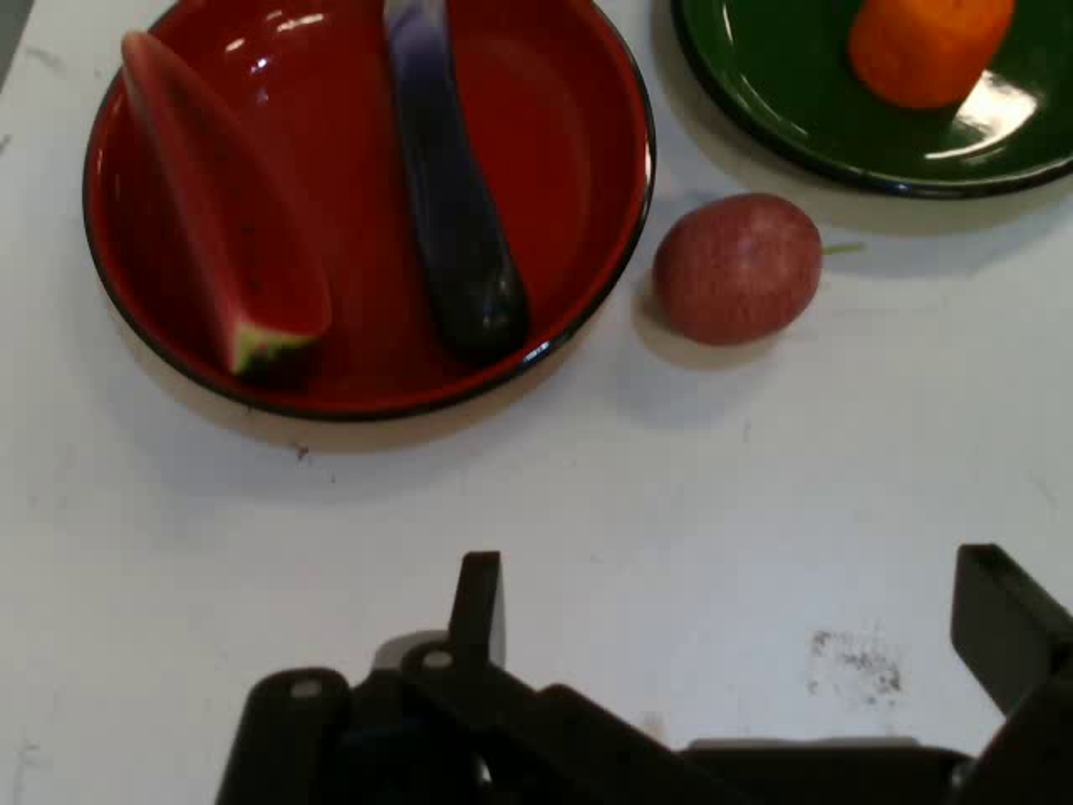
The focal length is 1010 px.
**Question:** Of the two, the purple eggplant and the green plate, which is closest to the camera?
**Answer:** The purple eggplant

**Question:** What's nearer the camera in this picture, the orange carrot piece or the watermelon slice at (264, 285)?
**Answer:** The watermelon slice

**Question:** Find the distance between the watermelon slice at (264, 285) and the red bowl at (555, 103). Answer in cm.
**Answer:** Around 17.6 cm

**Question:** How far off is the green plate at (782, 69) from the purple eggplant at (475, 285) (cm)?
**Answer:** Around 18.7 cm

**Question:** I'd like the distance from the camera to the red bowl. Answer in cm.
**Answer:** Around 47.6 cm

